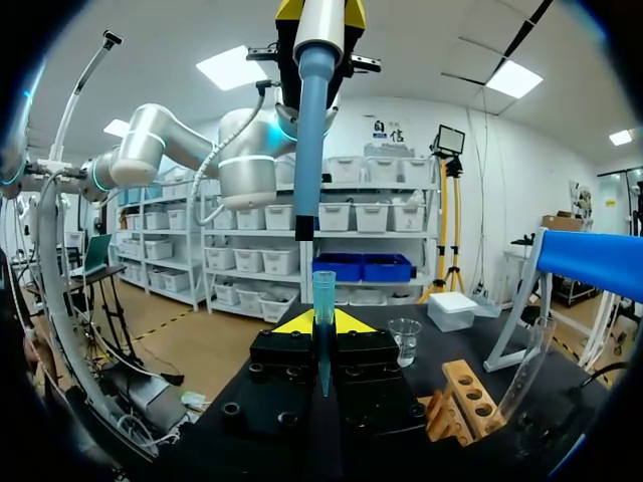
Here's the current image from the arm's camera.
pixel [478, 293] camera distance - 2.02 m
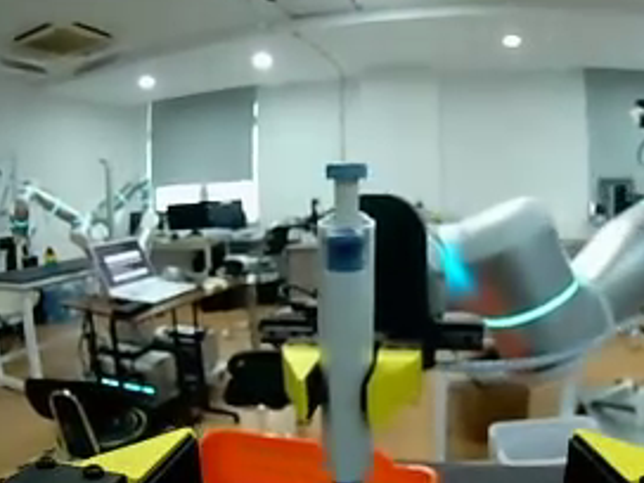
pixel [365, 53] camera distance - 4.52 m
